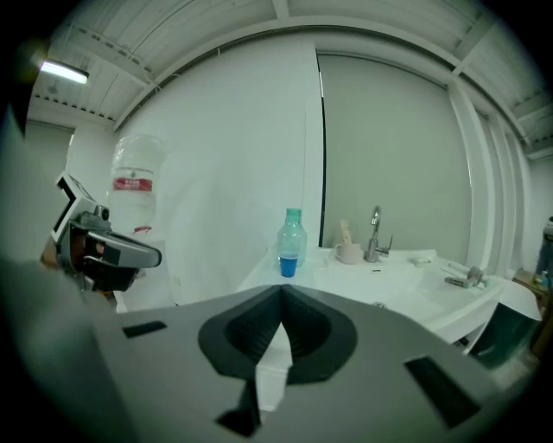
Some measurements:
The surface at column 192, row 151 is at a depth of 0.788 meters.
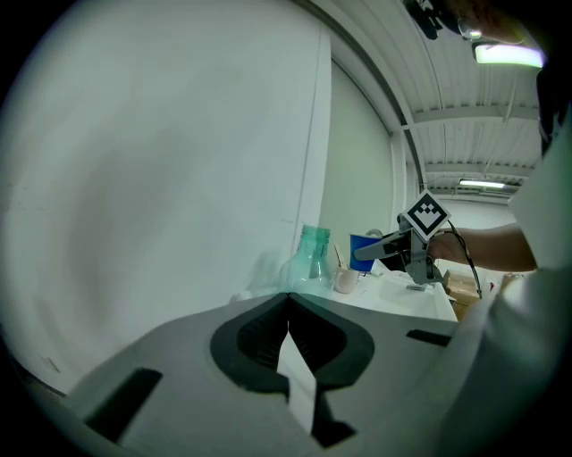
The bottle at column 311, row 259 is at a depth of 0.267 meters.
